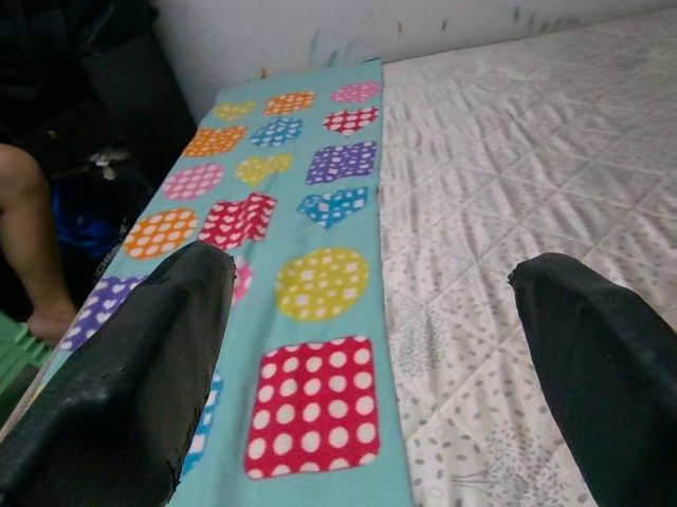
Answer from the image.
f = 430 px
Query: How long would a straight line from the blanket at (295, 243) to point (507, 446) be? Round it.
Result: Approx. 0.40 m
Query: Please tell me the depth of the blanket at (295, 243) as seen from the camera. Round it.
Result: Approx. 0.66 m
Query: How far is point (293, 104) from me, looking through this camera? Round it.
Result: Approx. 1.08 m
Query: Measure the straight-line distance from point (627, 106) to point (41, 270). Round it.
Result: Approx. 1.29 m
